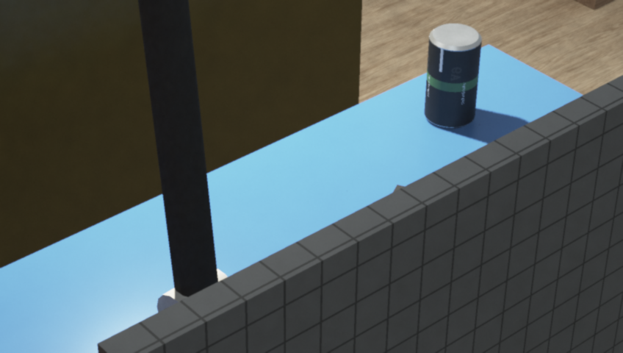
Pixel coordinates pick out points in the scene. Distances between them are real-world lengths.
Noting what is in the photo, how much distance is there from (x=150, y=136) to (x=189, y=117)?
2.656 feet

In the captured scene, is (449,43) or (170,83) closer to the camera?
(170,83)

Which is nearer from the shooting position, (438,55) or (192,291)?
(192,291)

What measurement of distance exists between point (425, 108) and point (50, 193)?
535mm

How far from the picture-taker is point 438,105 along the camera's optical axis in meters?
1.850

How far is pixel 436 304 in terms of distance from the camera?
0.810 m

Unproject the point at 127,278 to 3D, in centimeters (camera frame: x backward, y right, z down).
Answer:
(-161.5, -20.5, 11.3)

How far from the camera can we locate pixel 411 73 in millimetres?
3710

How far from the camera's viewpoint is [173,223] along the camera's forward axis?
52.85 inches

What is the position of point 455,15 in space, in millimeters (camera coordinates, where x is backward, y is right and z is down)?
(-3966, 394, -441)

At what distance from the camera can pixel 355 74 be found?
2.325m

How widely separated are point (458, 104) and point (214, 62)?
42.3 centimetres

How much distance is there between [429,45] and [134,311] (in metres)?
0.527

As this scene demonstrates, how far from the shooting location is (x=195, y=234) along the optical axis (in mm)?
1344

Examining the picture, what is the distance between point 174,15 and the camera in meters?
1.230

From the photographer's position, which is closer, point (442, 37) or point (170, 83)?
point (170, 83)

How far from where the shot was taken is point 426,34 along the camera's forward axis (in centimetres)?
387.5
